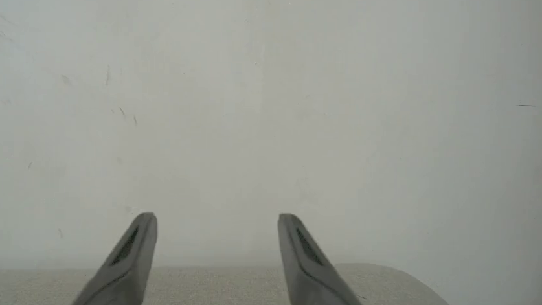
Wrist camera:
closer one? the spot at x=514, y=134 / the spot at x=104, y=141 spot at x=104, y=141
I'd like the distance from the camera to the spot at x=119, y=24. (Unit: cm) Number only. 43.6
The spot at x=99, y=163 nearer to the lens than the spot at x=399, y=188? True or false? true
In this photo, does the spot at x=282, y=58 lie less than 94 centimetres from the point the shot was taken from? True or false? true
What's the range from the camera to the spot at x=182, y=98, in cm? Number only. 47.6
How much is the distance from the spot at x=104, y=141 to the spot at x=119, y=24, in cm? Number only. 17.2
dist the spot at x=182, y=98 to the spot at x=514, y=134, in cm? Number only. 55.1
